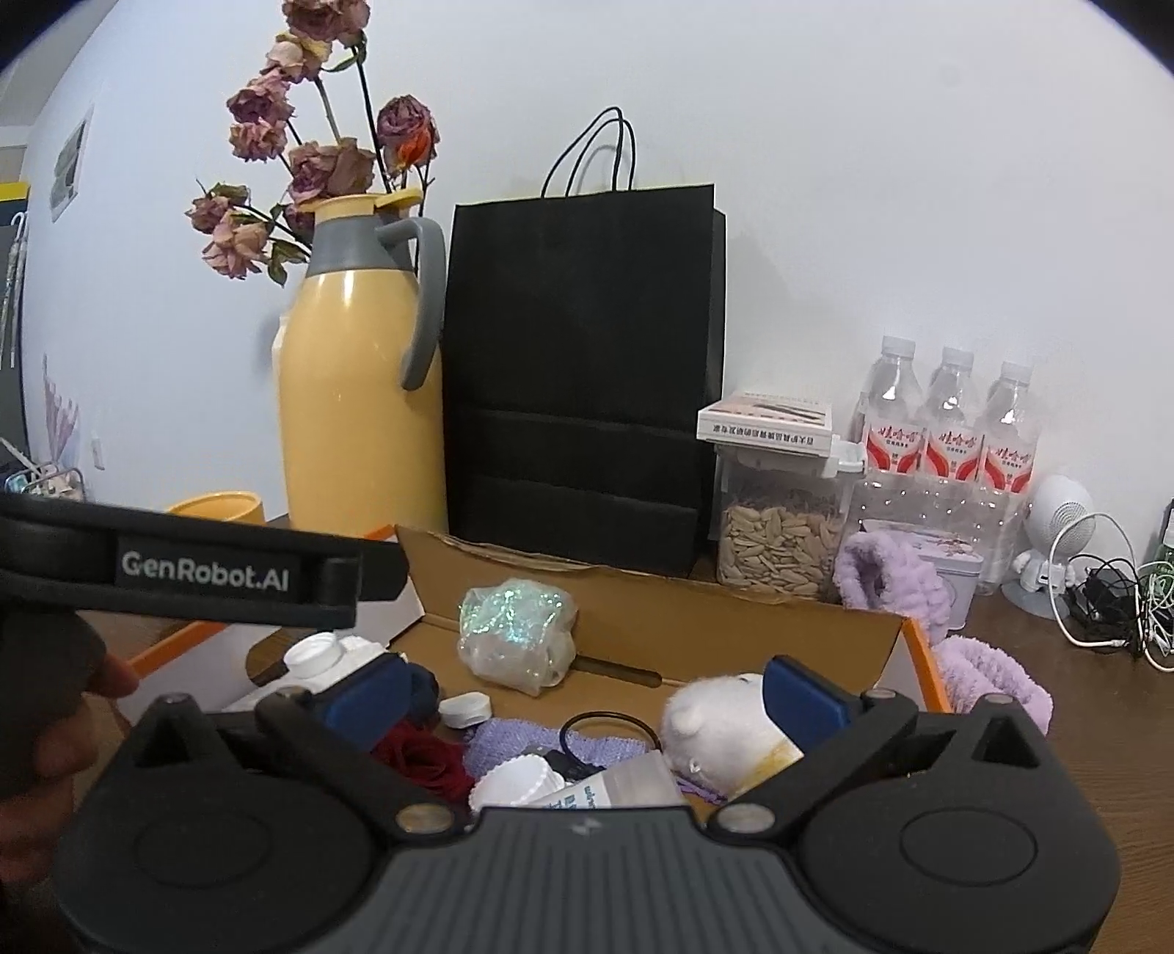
What gripper opening do I need for the iridescent plastic bag (cm)?
Answer:
6.5cm.
ok so the white plush toy and the small bottle, which one is further away from the camera in this shot
Answer:
The white plush toy.
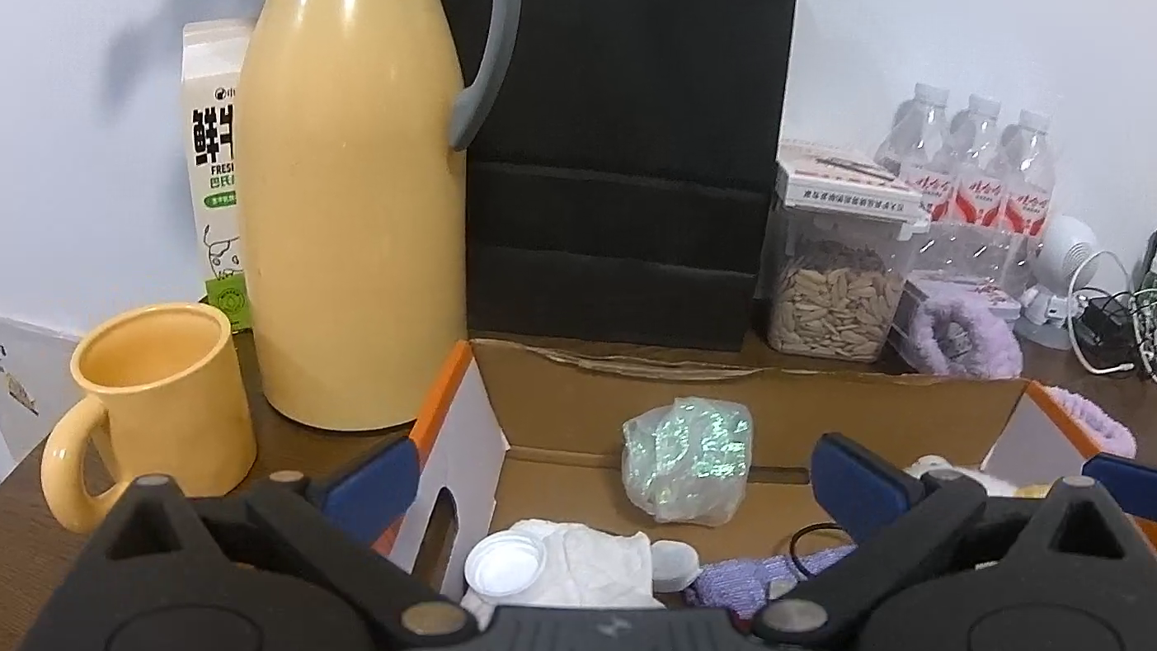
ok so the open cardboard box and the purple cloth, which one is further away from the camera in this shot
Answer:
The open cardboard box.
